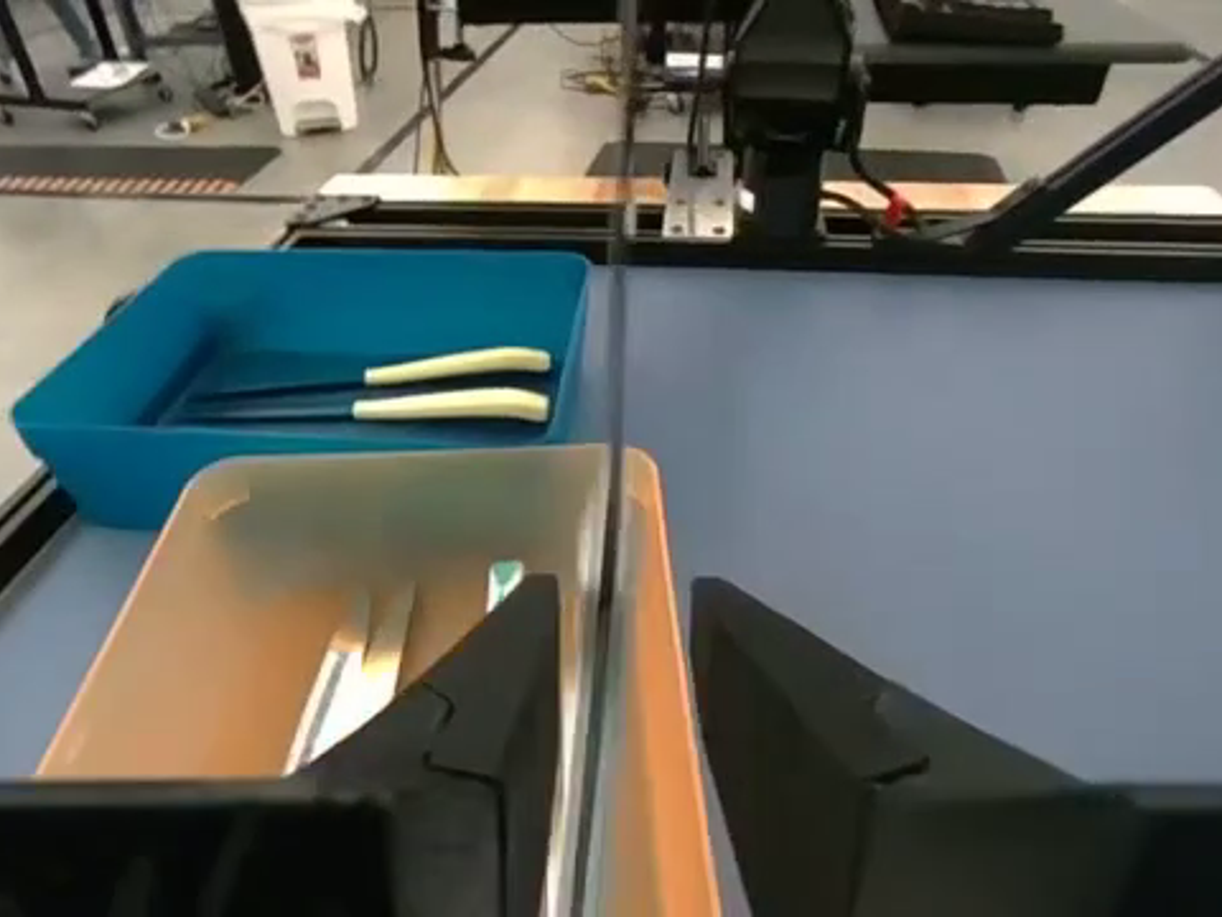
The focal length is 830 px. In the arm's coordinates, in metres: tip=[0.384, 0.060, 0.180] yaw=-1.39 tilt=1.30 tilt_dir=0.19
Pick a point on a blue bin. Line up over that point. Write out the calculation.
Blue bin: pixel (113, 406)
Going straight down, the gripper lands: below the image
Gap right in the image: about -0.251 m
Gap up in the image: about 0.292 m
Image right, in the arm's axes = (cos(yaw), sin(yaw)) = (cos(-1.39), sin(-1.39)) = (0.180, -0.984)
Image up, in the arm's axes = (-sin(yaw), cos(yaw)) = (0.984, 0.180)
Move = gap right * image right + gap up * image up = -0.251 * (0.180, -0.984) + 0.292 * (0.984, 0.180) = (0.242, 0.300) m
Target = tip + move = (0.384, 0.060) + (0.242, 0.300) = (0.626, 0.360) m
Length of the move = sqrt(0.242^2 + 0.300^2) = 0.385 m
Lined up before the move (within 0.02 m)? 0.385 >= 0.02, so no
